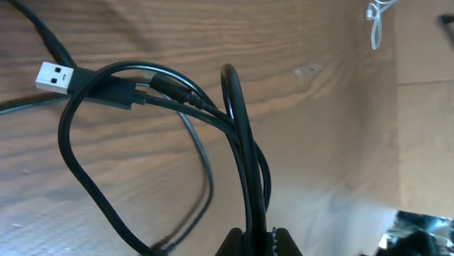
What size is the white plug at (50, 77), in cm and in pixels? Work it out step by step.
Physical span ≈ 1.9 cm
Endpoints: (38, 74), (69, 82)
Apparent span = √((69 − 38)² + (82 − 74)²) = 32 px
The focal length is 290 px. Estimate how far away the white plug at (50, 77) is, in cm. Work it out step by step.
Depth = focal length × physical span / apparent span = 290 × 1.9 / 32 = 17.2 cm
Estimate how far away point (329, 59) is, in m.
0.48
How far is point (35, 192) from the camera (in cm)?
17.3
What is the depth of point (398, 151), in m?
0.86
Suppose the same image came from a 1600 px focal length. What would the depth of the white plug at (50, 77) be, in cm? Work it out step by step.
Depth = focal length × physical span / apparent span = 1600 × 1.9 / 32 = 95.0 cm
